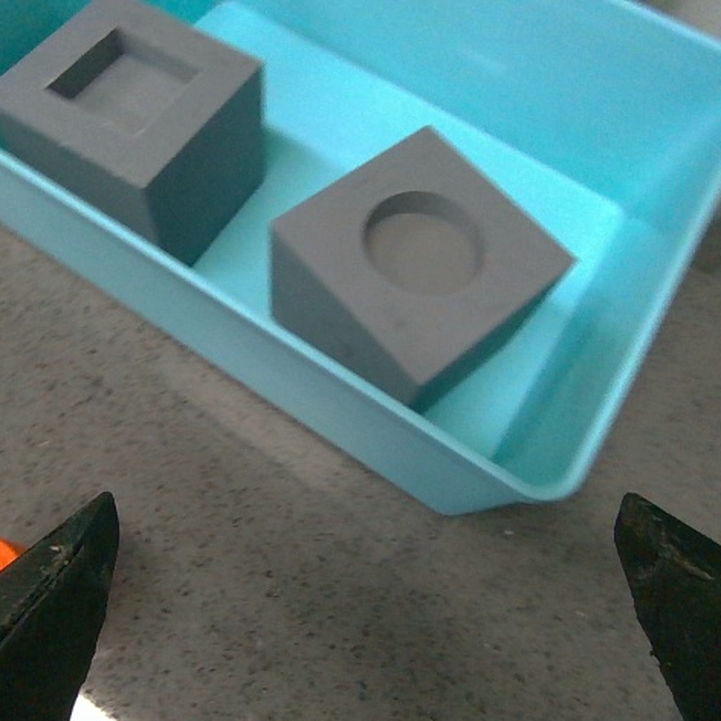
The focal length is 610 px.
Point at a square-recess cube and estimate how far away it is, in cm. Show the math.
Location: (132, 107)
Edge pixels: (39, 46), (257, 184)
Span in pixels = √((257 − 39)² + (184 − 46)²) = 258 px
Actual span ≈ 12.0 cm
Distance from the camera = focal length × actual span ÷ span in pixels = 610 × 12.0 ÷ 258 = 28.4 cm
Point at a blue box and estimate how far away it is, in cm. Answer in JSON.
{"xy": [607, 115], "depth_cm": 31.8}
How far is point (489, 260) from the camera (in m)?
0.24
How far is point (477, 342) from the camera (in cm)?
22.7
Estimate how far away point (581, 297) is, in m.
0.33
